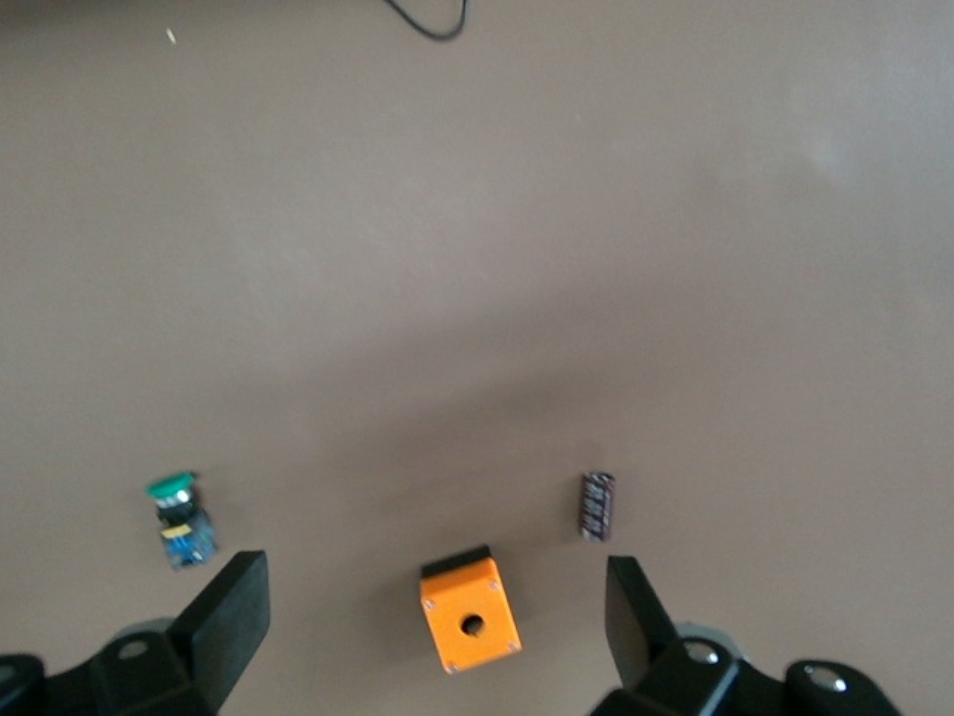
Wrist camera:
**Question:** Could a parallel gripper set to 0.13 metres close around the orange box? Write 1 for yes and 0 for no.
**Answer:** 1

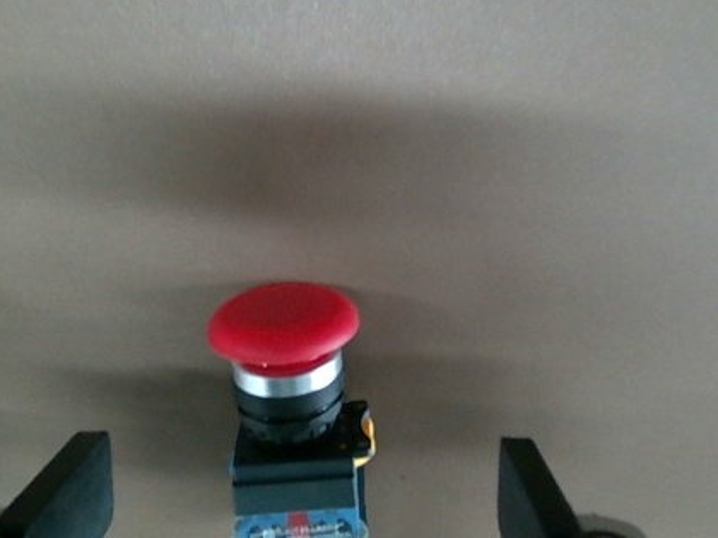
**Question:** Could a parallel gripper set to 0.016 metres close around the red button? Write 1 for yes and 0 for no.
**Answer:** 0

